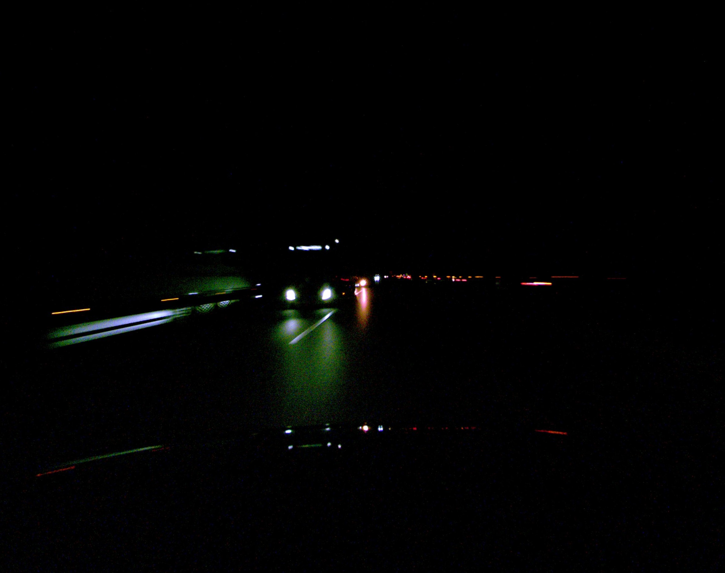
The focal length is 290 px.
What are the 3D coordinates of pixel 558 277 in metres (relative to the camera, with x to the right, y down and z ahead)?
(29.08, -1.31, 40.52)

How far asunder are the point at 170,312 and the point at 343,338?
17.7 feet

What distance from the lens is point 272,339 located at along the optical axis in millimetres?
8262

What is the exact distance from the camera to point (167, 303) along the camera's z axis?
904cm

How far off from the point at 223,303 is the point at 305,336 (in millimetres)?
5352

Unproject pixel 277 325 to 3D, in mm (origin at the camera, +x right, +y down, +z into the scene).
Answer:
(-2993, 1385, 10653)

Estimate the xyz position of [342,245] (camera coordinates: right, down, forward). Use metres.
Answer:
(-1.21, -2.83, 19.39)

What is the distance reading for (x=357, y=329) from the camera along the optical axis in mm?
9114

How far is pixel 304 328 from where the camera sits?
9.83m

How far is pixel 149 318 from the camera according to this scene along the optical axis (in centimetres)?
826

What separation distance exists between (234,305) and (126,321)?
4.07 meters

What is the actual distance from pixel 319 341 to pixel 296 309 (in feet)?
26.9

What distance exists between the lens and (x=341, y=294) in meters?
18.0

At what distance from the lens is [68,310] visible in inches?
243

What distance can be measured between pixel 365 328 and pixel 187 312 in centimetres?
591

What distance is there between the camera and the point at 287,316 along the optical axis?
13040mm

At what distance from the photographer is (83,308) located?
648cm
